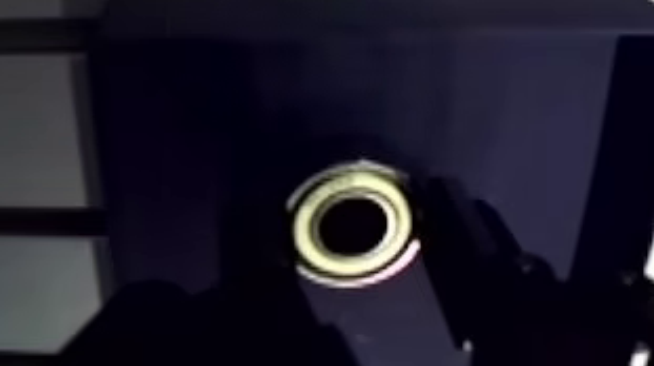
Query: From this vantage point, how far off is the point at (43, 169)?
Result: Roughly 18.6 centimetres
Query: How far apart, point to point, are the point at (11, 207) and the point at (598, 74)?
Result: Roughly 15.0 centimetres
Query: Can you tell how far the point at (598, 74) is from the camera?
Result: Roughly 18.7 centimetres
Query: closer one? the point at (64, 327) / the point at (36, 28)
Result: The point at (36, 28)
Query: Depth of the point at (11, 207) from the viewer?
Result: Roughly 19.5 centimetres
Query: What's farther from the viewpoint: the point at (320, 17) or the point at (392, 45)?
Result: The point at (392, 45)
